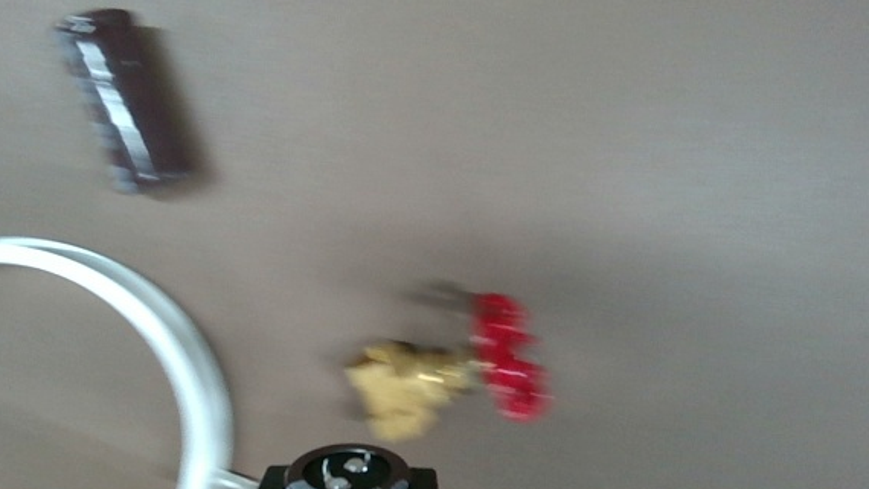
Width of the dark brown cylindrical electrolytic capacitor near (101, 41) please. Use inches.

Roughly 1.0 in.

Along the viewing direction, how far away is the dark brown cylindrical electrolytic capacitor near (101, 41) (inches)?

Roughly 8.2 in.

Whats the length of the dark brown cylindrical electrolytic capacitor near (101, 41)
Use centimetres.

Roughly 6.4 cm.

